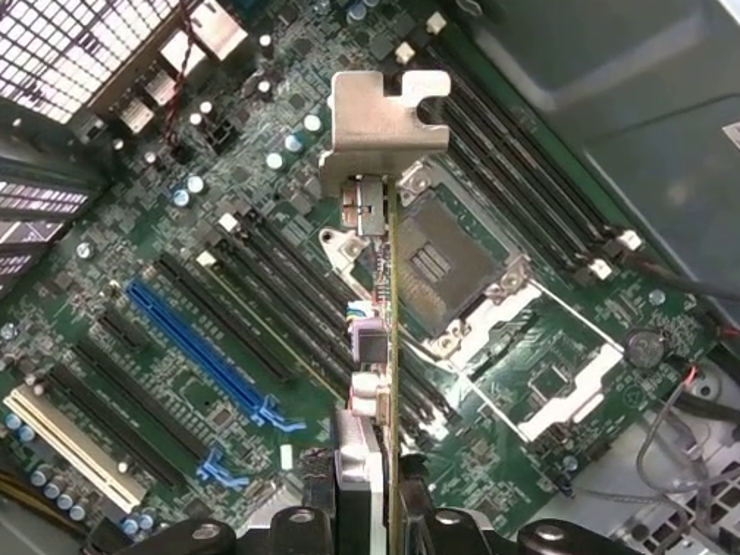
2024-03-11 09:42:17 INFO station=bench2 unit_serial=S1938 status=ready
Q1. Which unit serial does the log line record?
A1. The log line records unit serial S1938.

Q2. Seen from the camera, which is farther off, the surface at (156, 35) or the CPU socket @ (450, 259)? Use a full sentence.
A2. Given the surface at (156, 35) and the CPU socket @ (450, 259), the farther one from the lens is the CPU socket @ (450, 259).

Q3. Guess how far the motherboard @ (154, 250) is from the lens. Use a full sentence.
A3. Along the camera's viewing axis, the motherboard @ (154, 250) is 0.29 meters out.

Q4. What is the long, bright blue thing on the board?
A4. An expansion card slot

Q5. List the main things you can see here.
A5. Motherboard, held card, metal bracket, slots, wires, gripper

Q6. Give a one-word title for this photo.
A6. Electronics

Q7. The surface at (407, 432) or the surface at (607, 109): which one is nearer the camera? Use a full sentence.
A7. Of the surface at (407, 432) and the surface at (607, 109), nearest the camera position is the surface at (607, 109).

